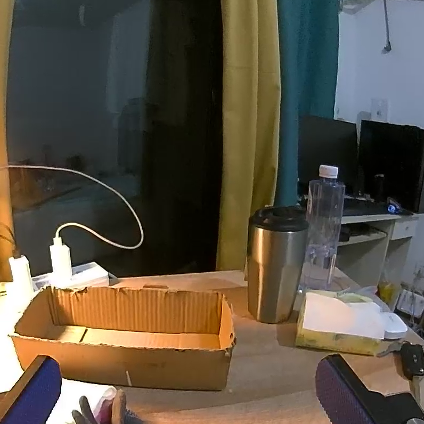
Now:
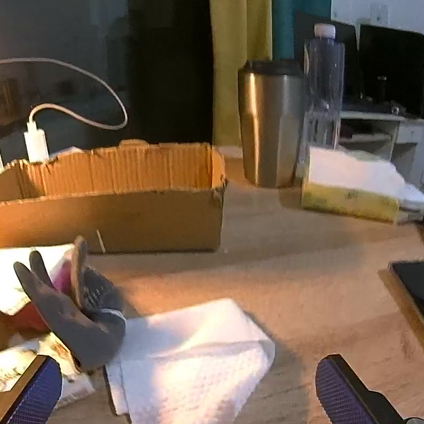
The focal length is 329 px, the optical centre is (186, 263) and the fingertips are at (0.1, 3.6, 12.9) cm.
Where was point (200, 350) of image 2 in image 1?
out of view
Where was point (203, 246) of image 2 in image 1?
[212, 387]
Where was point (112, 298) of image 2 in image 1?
out of view
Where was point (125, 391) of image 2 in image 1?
out of view
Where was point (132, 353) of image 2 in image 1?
out of view
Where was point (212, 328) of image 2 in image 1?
out of view
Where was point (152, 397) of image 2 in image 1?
out of view
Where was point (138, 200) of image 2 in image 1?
[162, 354]
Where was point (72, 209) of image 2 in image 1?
[106, 355]
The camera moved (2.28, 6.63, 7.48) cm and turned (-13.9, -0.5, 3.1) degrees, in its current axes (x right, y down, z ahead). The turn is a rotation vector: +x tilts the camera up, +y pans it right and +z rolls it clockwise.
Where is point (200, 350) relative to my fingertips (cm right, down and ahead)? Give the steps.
Match in image 1: out of view, so can't triangulate
Depth by eye ≈ 20.2 cm
Right of the camera ≈ 0.9 cm
Down from the camera ≈ 5.5 cm
Offset = (right, down, depth) − fingertips = (0.9, 5.5, 20.2) − (0.1, 3.6, 12.9) = (0.8, 1.9, 7.3) cm
Is that point where the fingertips would close? no
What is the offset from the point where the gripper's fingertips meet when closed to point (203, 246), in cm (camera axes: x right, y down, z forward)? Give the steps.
Match in image 1: (212, 387)
Lens distortion: too large to triangulate
Depth by eye ≈ 30.7 cm
Right of the camera = (x − centre x) × depth ÷ focal length = (203 − 186) × 30.7 ÷ 329 = 1.6 cm
Down from the camera = (y − centre y) × depth ÷ focal length = (246 − 263) × 30.7 ÷ 329 = -1.6 cm
Offset = (right, down, depth) − fingertips = (1.6, -1.6, 30.7) − (0.1, 3.6, 12.9) = (1.5, -5.2, 17.8) cm
Is that point where the fingertips would close? no
